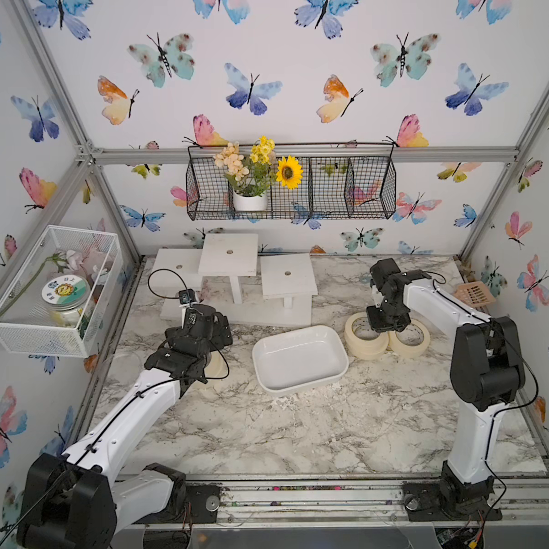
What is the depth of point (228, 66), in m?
0.81
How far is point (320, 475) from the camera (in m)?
0.81
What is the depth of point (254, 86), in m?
0.84
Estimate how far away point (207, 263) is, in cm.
90.0
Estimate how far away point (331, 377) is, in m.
0.88
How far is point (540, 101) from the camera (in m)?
0.85
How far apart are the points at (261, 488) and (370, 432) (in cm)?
29.2
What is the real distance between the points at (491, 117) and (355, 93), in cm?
36.0
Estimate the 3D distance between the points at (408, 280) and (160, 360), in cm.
50.3
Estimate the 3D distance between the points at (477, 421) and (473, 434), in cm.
3.6
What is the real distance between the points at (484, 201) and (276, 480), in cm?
101.1
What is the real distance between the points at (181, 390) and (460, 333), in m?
0.46
